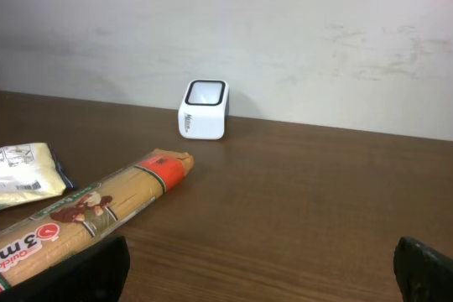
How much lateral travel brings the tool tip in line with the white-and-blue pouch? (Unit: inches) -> That's 13.3 in to the left.
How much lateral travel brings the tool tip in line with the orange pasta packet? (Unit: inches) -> That's 7.7 in to the left.
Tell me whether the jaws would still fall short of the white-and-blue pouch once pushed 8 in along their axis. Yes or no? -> yes
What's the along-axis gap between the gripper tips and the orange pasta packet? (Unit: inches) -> Looks like 7.0 in.
